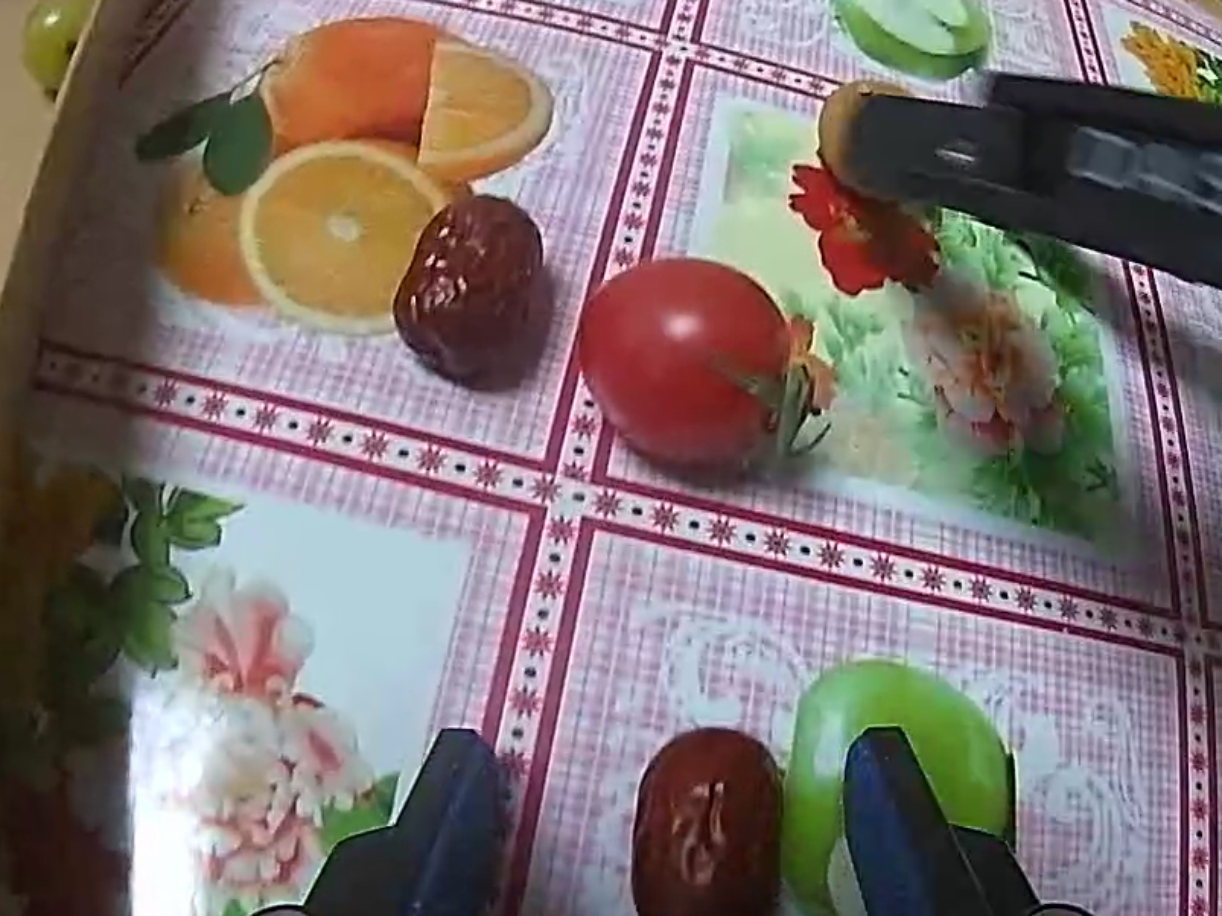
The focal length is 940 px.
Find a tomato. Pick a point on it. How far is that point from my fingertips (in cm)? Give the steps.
Where the fingertips would meet: at (667, 755), depth ≈ 13.1 cm
Tomato: at (684, 359), depth ≈ 13.3 cm
Forward = object depth − fingertip depth = 13.3 − 13.1 = 0.2 cm
Right of the fingertips ≈ 0.2 cm
Down from the fingertips ≈ -5.6 cm
Straight-line distance = √(forward² + right² + down²) = √(0.2² + 0.2² + (-5.6)²) = 5.6 cm
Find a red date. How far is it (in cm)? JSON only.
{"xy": [703, 839], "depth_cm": 11.5}
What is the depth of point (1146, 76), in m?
0.253
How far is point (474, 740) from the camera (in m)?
0.115
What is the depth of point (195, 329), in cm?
14.5
